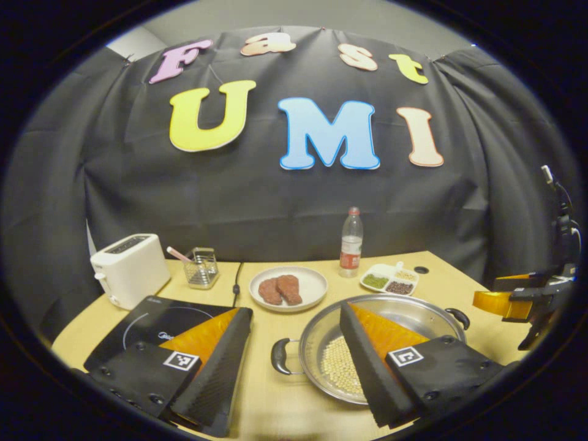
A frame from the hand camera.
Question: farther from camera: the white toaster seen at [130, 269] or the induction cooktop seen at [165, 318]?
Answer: the white toaster

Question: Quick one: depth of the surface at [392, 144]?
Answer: 67 centimeters

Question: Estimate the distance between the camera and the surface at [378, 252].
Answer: 74 centimeters

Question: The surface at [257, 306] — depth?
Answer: 46 centimeters

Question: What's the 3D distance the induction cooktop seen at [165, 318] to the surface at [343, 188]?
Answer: 71 centimeters

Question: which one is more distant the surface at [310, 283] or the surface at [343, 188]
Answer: the surface at [343, 188]

